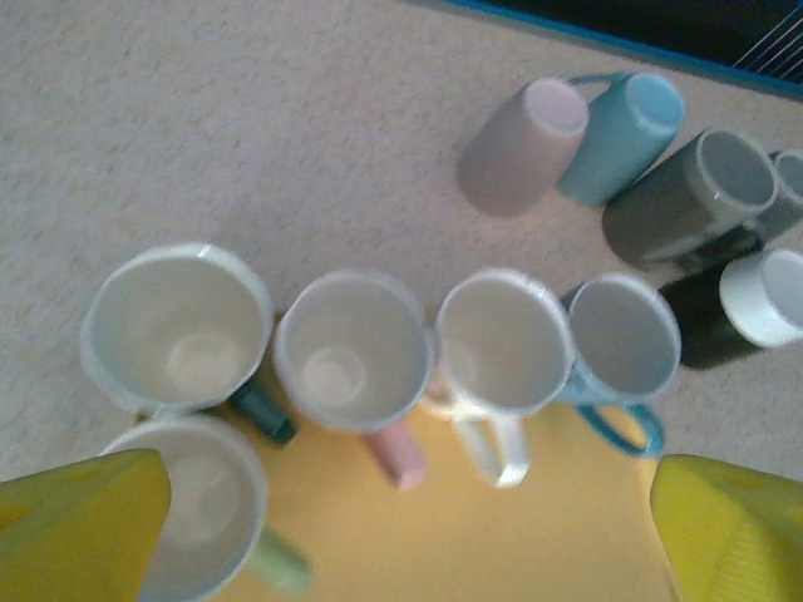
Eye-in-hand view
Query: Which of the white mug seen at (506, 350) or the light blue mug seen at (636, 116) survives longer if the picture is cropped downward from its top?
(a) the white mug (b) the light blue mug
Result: a
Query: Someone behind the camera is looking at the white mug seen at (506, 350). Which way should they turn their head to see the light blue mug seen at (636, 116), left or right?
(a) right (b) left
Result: a
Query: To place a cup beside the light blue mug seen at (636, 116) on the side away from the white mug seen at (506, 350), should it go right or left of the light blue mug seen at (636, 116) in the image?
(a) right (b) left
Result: a
